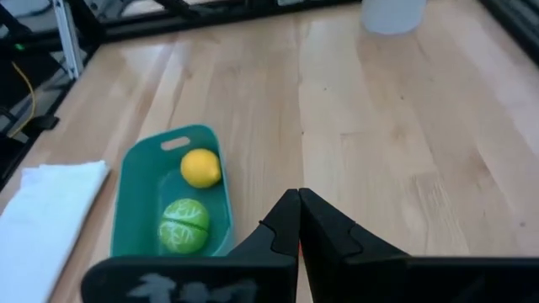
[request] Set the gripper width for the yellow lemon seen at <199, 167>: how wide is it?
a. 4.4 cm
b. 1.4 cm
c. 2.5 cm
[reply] a. 4.4 cm
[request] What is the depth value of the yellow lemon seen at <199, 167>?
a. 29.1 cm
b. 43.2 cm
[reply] a. 29.1 cm
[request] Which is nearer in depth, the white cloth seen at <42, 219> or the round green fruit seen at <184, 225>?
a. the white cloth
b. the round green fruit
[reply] b. the round green fruit
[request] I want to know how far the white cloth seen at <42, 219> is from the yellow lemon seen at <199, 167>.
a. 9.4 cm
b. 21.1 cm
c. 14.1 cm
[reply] b. 21.1 cm
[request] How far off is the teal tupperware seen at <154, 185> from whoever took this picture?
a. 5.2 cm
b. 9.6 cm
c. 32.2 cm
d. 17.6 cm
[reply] c. 32.2 cm
